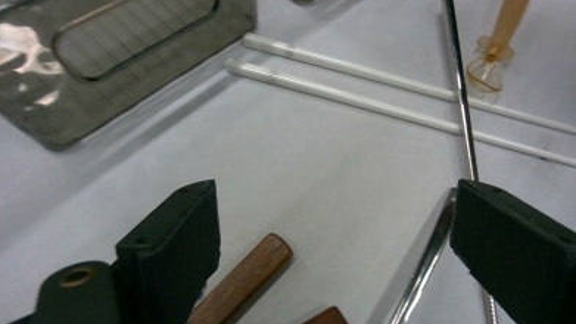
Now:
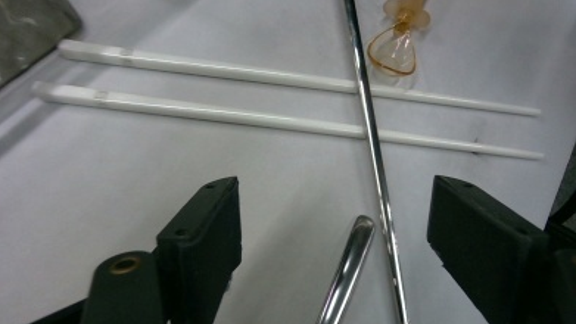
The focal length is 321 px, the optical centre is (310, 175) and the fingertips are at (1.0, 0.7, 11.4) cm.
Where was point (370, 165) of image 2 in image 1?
[464, 153]
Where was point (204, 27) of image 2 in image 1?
[341, 37]
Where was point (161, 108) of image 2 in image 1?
[313, 88]
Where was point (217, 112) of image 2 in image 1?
[351, 98]
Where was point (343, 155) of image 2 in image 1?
[442, 144]
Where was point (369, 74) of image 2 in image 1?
[466, 87]
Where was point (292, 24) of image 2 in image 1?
[406, 44]
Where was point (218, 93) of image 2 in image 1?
[352, 85]
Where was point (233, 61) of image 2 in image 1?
[362, 64]
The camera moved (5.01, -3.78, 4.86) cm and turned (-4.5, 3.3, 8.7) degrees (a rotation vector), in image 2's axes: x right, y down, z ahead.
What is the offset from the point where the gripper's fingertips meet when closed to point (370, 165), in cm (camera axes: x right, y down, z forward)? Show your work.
Match in image 1: (464, 153)
Lens distortion: small
Without the rotation = (464, 153) rotated by (4.5, -3.3, -8.7) degrees = (437, 107)
Parallax in x = 437 − 370 = 67 px
Pixels from centre = 437 − 310 = 127 px
Depth = (focal length × move right − pixels from centre × move ahead) / parallax = (321 × 5.01 − 127 × 4.86) / 67 = (1608.21 − 617.22) / 67 = 990.99 / 67 = 14.8 cm
Right of the camera = (x − centre x) × depth / focal length = (370 − 310) × 14.8 / 321 = 2.8 cm
Down from the camera = (y − centre y) × depth / focal length = (165 − 175) × 14.8 / 321 = -0.5 cm
Offset = (right, down, depth) − fingertips = (2.8, -0.5, 14.8) − (1.0, 0.7, 11.4) = (1.8, -1.2, 3.4) cm
Would the fingertips close on that exact spot? no
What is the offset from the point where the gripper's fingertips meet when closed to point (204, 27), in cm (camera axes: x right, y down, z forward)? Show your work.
Match in image 1: (341, 37)
Lens distortion: small
Without the rotation = (341, 37) rotated by (4.5, -3.3, -8.7) degrees = (299, 5)
Parallax in x = 299 − 204 = 95 px
Pixels from centre = 299 − 310 = -11 px
Depth = (focal length × move right − pixels from centre × move ahead) / parallax = (321 × 5.01 − (-11) × 4.86) / 95 = (1608.21 − (-53.46)) / 95 = 1661.67 / 95 = 17.5 cm
Right of the camera ≈ -5.9 cm
Down from the camera ≈ -8.2 cm
Offset = (right, down, depth) − fingertips = (-5.9, -8.2, 17.5) − (1.0, 0.7, 11.4) = (-6.9, -8.9, 6.1) cm
Would the fingertips close on that exact spot? no
